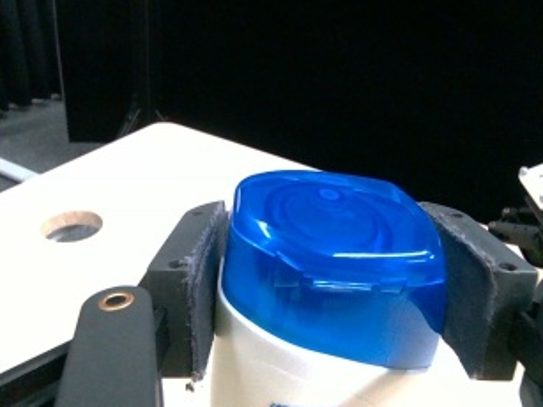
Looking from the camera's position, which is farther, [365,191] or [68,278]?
[68,278]

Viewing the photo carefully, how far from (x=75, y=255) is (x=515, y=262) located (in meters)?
0.32

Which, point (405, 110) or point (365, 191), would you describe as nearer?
point (365, 191)

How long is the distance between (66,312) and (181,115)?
1.25 m

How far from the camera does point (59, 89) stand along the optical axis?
2143 mm

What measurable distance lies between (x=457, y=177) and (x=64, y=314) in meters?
1.04

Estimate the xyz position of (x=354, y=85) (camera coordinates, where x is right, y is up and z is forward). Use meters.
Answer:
(0.236, 0.334, 1.080)

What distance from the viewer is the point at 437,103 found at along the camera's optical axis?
1002 mm

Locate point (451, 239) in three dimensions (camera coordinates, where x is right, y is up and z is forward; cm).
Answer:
(4.1, -0.8, 8.5)

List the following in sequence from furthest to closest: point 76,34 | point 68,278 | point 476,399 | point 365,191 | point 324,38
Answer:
1. point 76,34
2. point 324,38
3. point 68,278
4. point 476,399
5. point 365,191

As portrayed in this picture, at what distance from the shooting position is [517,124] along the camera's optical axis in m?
0.95

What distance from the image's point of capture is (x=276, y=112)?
1232 millimetres

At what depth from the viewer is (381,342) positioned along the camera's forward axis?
0.248ft

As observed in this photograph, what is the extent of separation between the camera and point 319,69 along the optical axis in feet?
3.65

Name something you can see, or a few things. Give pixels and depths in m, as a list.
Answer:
- blue flip cap (335, 259): 0.074 m

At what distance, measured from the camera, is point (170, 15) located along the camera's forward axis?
1291mm

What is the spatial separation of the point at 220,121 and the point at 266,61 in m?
0.28

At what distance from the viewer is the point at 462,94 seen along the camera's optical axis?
3.187ft
